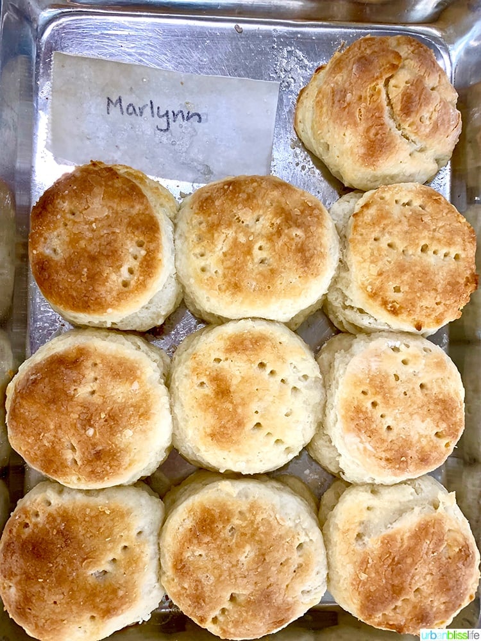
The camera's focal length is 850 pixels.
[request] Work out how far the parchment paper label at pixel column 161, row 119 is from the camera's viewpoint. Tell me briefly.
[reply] Roughly 40.6 cm from the viewpoint.
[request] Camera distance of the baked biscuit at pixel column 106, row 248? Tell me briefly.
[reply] About 35.3 cm from the camera.
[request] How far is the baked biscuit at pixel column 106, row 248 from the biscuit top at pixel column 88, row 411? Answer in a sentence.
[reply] The distance is about 6.8 cm.
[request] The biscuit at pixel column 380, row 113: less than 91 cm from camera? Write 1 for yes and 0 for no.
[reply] 1
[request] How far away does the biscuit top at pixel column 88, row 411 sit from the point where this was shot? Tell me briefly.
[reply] Roughly 34.9 cm.
